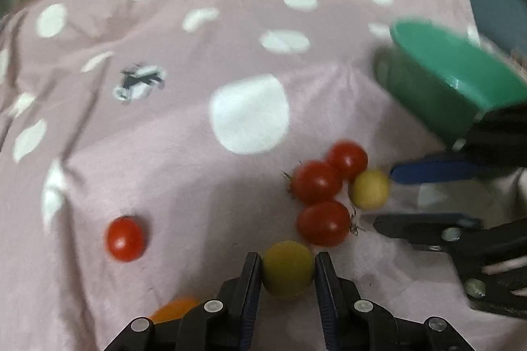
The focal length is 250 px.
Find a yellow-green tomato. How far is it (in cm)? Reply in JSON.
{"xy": [288, 269], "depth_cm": 10.7}
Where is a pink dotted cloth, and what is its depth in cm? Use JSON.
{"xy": [170, 162], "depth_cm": 16.8}
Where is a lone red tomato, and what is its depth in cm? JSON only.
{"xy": [126, 238], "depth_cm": 12.4}
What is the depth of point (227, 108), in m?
0.18
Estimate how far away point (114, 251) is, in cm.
12.1
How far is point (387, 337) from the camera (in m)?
0.06
